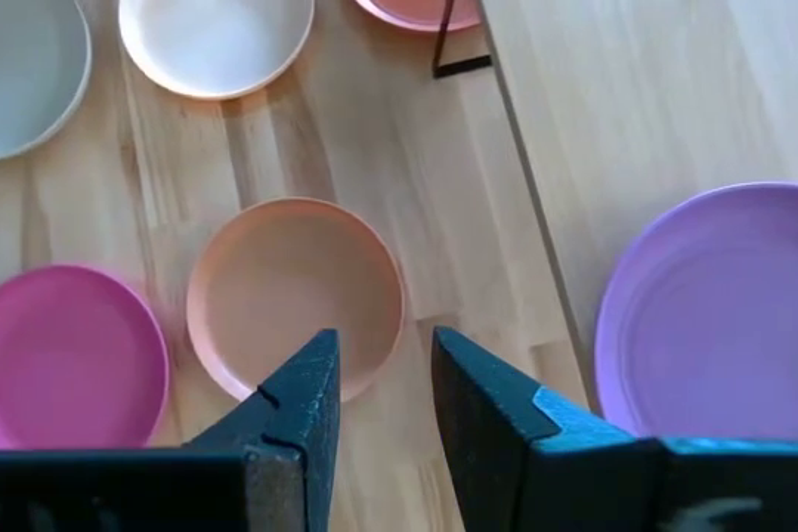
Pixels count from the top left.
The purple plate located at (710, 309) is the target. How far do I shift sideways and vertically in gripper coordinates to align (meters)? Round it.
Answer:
Aligning the claw with the purple plate located at (710, 309) in the gripper's frame takes 0.20 meters right and 0.06 meters down.
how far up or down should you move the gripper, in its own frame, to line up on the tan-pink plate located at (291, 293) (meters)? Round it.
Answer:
The TCP, moving up or down in gripper coordinates to center on the tan-pink plate located at (291, 293), needs to go 0.12 meters down.
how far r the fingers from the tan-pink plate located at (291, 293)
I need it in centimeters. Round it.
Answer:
Measured from the fingertips, the tan-pink plate located at (291, 293) is 33 centimeters away.
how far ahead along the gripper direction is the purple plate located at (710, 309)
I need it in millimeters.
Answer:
To be level with the purple plate located at (710, 309), the gripper must still advance 151 millimeters.
